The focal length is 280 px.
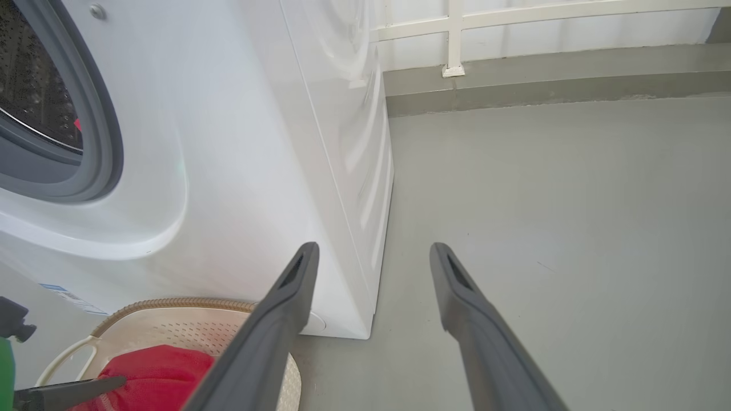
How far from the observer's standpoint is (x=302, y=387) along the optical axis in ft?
1.290

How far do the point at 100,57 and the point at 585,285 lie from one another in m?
0.610

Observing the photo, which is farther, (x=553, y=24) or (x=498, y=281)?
(x=553, y=24)

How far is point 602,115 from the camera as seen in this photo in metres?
0.711

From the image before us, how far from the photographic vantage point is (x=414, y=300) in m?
0.455

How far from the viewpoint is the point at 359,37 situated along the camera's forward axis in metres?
0.353

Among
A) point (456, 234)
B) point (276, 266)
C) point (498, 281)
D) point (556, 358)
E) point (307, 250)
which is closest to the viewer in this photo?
point (307, 250)

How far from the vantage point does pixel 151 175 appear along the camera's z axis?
246mm

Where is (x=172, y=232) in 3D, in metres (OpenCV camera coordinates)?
(-0.197, 0.029, 0.285)

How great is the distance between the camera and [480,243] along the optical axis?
0.511 m

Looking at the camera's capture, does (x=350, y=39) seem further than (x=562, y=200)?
No

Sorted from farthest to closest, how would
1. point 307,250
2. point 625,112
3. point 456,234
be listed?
point 625,112 → point 456,234 → point 307,250

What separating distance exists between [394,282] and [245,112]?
39.1 cm

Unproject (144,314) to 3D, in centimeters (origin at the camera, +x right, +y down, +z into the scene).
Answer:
(-30.6, 15.6, 38.1)

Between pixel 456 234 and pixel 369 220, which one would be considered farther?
pixel 456 234

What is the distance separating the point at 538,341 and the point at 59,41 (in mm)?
567

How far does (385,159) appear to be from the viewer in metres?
0.551

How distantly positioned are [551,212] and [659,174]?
254mm

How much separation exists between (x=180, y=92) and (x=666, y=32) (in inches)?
49.60

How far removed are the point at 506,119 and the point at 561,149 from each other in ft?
0.587

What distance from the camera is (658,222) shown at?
0.470 metres

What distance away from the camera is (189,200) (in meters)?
0.233

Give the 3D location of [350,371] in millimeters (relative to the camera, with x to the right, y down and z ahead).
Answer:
(-18, 240, 397)
